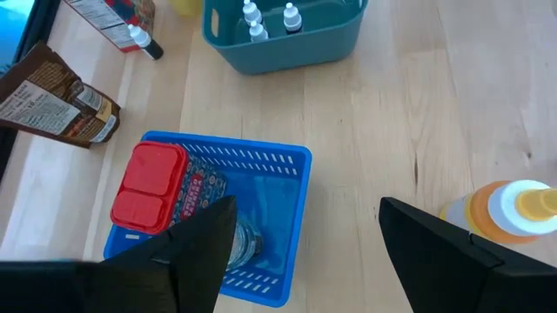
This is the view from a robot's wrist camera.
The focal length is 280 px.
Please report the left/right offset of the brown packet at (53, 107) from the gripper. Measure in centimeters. 23.2 cm left.
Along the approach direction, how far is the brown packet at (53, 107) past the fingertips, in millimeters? 174 mm.
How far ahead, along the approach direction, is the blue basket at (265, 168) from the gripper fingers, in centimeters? 14.1 cm.
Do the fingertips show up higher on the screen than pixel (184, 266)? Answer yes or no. Yes.
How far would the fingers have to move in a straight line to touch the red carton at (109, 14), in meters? 0.336 m.
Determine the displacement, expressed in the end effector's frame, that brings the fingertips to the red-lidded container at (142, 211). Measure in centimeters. 10.8 cm left, 4.6 cm down, 7.5 cm forward.
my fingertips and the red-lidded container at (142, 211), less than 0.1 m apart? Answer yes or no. No.
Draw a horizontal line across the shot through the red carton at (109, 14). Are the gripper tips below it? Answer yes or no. Yes.
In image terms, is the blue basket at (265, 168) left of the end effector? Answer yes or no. Yes.
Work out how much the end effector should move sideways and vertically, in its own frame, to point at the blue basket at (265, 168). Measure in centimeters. 2.4 cm left, 4.0 cm down.
